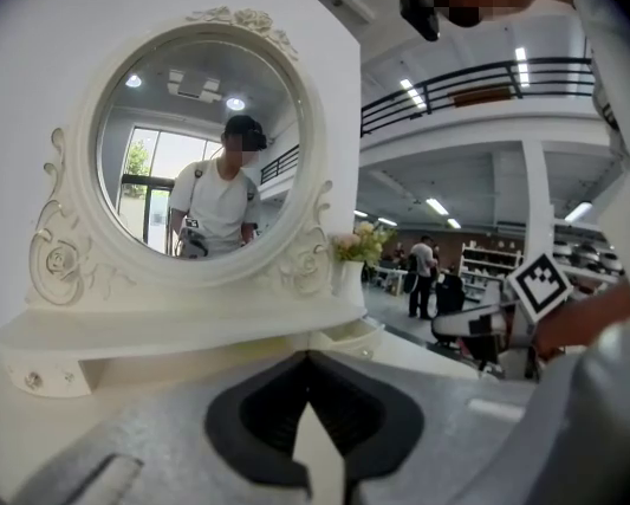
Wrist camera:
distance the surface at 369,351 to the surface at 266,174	440 millimetres
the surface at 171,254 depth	272 millimetres
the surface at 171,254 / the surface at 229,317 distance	161 millimetres
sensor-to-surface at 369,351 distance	316 millimetres
